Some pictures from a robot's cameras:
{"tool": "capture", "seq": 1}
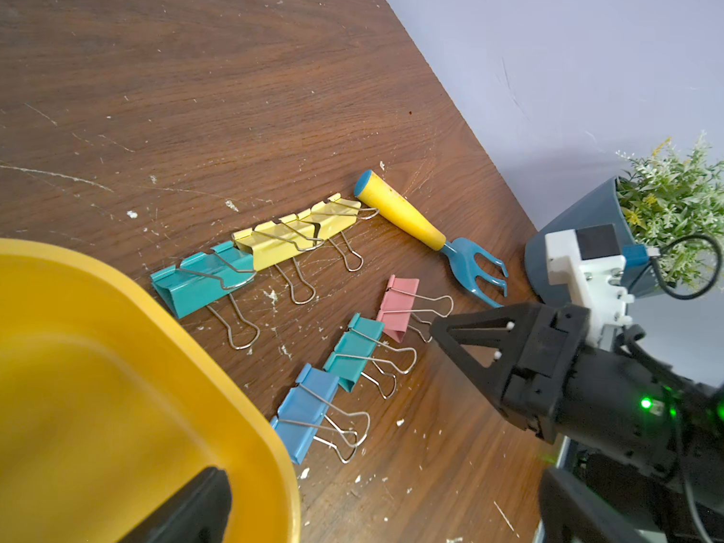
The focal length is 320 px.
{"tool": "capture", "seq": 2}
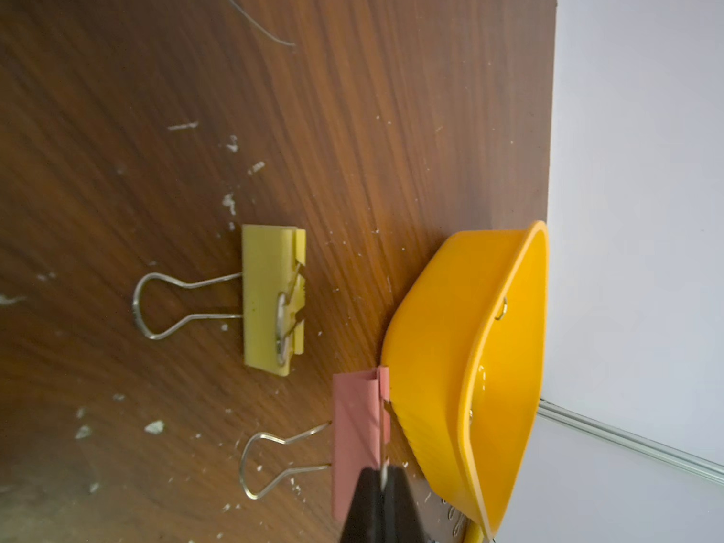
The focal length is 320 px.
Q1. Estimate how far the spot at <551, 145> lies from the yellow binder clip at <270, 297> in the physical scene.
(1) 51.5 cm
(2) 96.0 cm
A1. (1) 51.5 cm

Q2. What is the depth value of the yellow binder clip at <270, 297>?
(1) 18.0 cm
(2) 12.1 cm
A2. (2) 12.1 cm

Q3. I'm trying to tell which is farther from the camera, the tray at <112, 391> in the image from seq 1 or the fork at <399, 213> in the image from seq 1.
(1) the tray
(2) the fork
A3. (2) the fork

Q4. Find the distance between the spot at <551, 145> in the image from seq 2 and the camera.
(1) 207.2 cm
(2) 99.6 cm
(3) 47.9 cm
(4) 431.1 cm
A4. (3) 47.9 cm

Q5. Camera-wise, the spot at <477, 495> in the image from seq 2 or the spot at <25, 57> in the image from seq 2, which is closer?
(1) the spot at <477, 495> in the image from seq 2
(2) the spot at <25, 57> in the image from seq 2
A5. (2) the spot at <25, 57> in the image from seq 2

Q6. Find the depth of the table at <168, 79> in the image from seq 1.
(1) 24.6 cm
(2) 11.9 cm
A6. (1) 24.6 cm

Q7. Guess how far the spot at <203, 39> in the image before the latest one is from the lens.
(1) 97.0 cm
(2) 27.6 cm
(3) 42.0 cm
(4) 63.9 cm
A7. (2) 27.6 cm

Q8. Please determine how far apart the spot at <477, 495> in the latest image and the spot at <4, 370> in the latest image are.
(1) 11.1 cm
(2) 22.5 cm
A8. (2) 22.5 cm

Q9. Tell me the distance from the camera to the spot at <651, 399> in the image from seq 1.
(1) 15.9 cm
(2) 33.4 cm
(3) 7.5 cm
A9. (1) 15.9 cm

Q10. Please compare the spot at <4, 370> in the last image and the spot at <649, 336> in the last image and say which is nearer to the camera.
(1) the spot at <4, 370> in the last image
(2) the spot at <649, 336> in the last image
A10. (1) the spot at <4, 370> in the last image

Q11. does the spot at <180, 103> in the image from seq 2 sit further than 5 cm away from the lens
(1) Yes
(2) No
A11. (1) Yes

